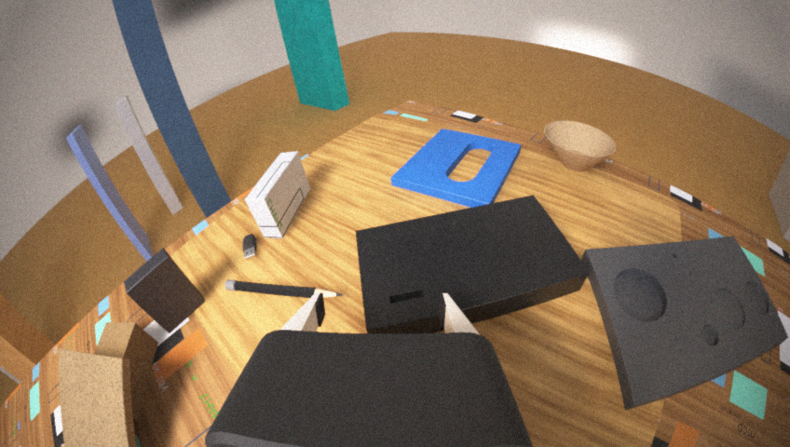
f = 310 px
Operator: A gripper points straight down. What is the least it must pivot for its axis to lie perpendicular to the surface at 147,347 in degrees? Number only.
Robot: 90
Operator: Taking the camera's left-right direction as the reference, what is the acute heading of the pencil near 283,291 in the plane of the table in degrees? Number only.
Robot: 7
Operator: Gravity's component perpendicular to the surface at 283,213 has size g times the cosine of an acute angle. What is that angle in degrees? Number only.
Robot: 90
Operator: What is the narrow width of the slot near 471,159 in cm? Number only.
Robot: 3
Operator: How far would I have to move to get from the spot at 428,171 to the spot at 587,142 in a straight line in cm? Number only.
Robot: 22
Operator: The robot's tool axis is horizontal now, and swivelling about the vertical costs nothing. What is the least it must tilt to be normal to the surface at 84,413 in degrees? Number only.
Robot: 67
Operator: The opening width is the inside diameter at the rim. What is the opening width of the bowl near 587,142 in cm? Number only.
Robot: 9
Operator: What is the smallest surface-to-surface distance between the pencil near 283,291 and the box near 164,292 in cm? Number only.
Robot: 3
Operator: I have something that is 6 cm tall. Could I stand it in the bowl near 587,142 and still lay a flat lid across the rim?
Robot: No
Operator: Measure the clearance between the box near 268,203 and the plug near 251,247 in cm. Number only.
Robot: 1
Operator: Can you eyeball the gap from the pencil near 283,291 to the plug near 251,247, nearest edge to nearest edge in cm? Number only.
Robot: 3
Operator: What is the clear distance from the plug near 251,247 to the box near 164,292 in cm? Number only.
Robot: 6
